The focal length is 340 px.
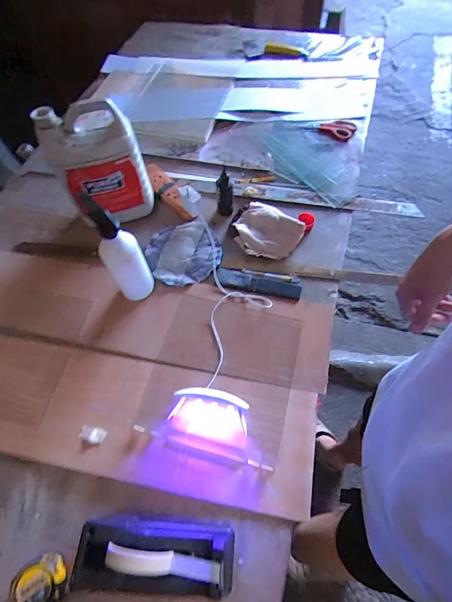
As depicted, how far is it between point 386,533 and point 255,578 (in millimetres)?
199

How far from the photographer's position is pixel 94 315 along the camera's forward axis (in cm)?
71.3

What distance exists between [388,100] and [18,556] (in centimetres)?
286.8

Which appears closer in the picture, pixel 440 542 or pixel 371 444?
pixel 440 542

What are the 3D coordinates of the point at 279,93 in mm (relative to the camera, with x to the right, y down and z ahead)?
(164, -642, 1053)

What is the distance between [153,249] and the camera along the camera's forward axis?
30.93 inches

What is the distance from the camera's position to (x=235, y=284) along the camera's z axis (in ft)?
2.38

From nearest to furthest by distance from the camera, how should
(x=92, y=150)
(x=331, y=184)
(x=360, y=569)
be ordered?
(x=360, y=569), (x=92, y=150), (x=331, y=184)

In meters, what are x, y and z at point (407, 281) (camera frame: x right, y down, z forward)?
(0.271, -0.029, 0.508)

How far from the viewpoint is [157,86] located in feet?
3.33

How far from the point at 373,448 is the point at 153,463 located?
34.9 cm

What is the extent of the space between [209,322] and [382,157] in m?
1.88

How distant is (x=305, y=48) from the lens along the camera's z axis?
48.35 inches

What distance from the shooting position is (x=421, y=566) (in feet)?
1.34

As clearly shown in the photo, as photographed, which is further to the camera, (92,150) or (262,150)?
(262,150)

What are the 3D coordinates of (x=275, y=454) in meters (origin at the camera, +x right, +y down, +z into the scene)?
(0.083, 0.258, 0.571)

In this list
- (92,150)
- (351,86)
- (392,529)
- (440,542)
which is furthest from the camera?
(351,86)

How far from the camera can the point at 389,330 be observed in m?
1.52

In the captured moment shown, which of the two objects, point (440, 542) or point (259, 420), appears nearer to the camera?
point (440, 542)

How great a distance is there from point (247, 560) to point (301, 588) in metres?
0.65

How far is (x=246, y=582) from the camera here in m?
0.49

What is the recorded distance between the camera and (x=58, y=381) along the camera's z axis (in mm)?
651

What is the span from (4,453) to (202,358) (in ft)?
1.24
